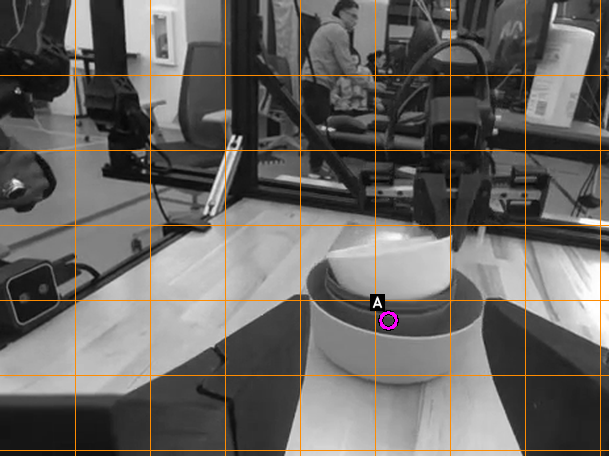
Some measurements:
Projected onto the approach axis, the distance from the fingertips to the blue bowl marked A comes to nineteen centimetres.
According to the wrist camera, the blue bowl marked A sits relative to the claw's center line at twelve centimetres down.
